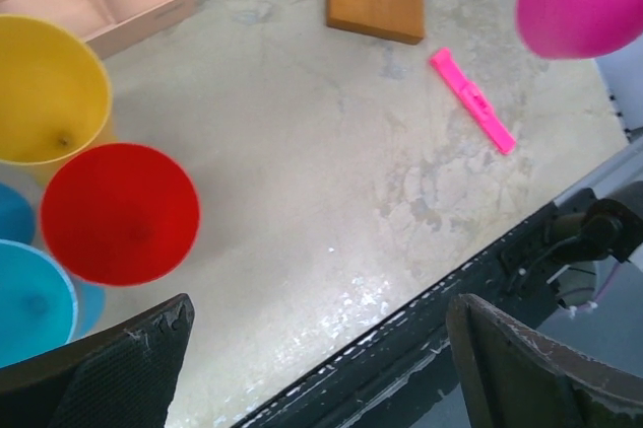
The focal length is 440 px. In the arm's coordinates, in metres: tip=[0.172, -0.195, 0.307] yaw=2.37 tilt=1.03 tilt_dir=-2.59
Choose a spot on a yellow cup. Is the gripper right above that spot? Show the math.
Yellow cup: pixel (14, 78)
Spot straight below the gripper: (224, 297)
Gap right in the image ≈ -0.149 m
Gap up in the image ≈ 0.138 m
Image right, in the arm's axes = (cos(yaw), sin(yaw)) = (cos(2.37), sin(2.37)) = (-0.717, 0.697)
Image up, in the arm's axes = (-sin(yaw), cos(yaw)) = (-0.697, -0.717)
Move = gap right * image right + gap up * image up = -0.149 * (-0.717, 0.697) + 0.138 * (-0.697, -0.717) = (0.011, -0.203) m
New position = tip + move = (0.172, -0.195) + (0.011, -0.203) = (0.183, -0.398) m
Distance to move = sqrt(0.011^2 + (-0.203)^2) = 0.203 m
Lined up (within 0.02 m)? 0.203 >= 0.02, so no
